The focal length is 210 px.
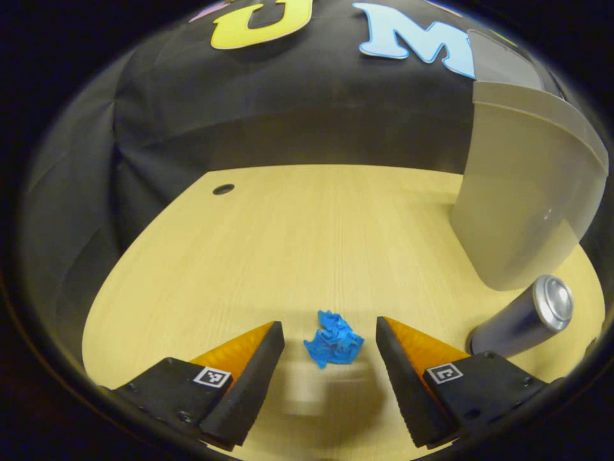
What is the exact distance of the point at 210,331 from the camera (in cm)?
17.4

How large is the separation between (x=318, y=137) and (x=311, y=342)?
0.515 metres

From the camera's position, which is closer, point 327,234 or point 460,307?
point 460,307

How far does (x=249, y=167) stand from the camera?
579 mm

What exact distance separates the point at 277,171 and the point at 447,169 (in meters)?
0.495

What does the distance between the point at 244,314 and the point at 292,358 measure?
74 millimetres

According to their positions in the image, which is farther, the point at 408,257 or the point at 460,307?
the point at 408,257

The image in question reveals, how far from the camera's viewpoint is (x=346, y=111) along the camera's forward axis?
1.403 feet

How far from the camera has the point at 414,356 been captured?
0.075 m

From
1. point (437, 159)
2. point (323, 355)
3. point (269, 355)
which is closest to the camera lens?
point (269, 355)

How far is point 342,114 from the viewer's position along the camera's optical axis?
0.435m

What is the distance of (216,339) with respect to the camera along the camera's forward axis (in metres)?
0.167

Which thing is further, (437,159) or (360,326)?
(437,159)

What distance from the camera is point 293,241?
0.284 m

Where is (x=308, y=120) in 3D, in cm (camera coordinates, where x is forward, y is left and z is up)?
(45.8, 0.3, 32.3)

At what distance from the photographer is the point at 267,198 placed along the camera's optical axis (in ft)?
1.300

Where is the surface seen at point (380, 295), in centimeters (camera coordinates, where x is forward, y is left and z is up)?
(20.1, -7.8, -8.0)

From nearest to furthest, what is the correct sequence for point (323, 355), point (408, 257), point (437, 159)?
point (323, 355), point (408, 257), point (437, 159)

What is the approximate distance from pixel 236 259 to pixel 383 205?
268mm

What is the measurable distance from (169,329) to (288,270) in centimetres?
17.3

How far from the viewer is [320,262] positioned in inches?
9.79

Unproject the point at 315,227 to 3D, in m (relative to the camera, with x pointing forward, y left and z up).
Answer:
(0.307, -0.013, 0.005)

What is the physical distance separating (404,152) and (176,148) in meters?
0.720
